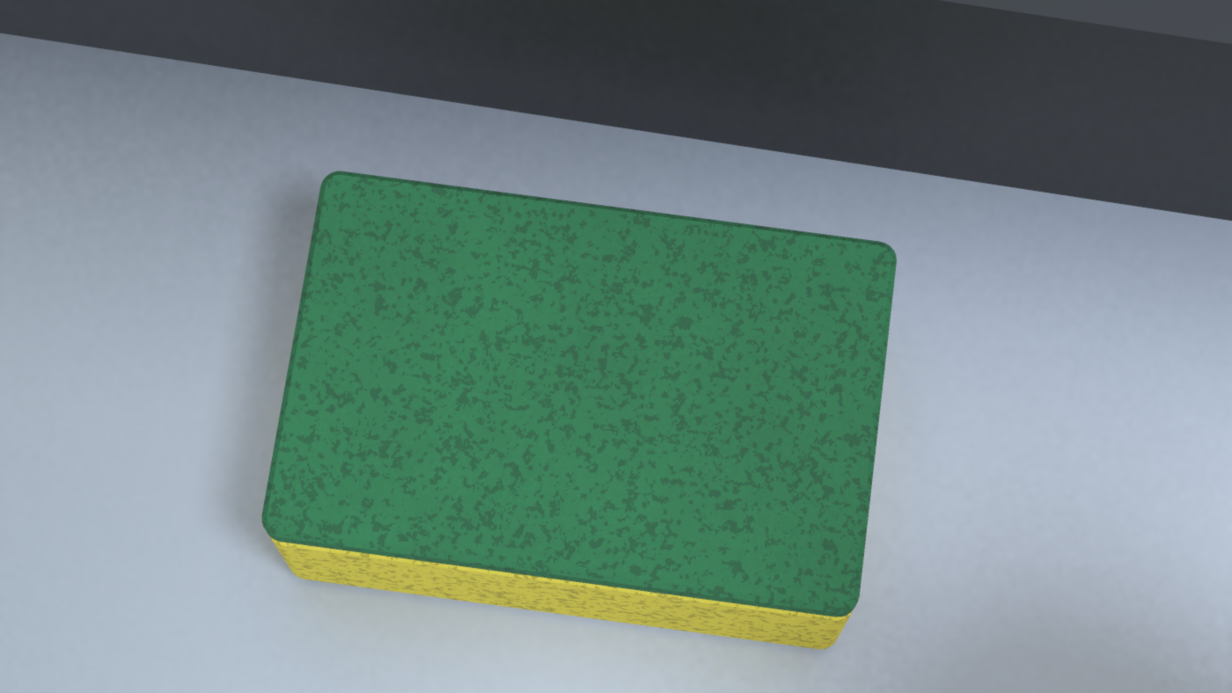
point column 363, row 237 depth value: 408 millimeters
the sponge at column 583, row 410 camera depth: 400 millimeters
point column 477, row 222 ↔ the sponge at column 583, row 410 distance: 36 millimeters
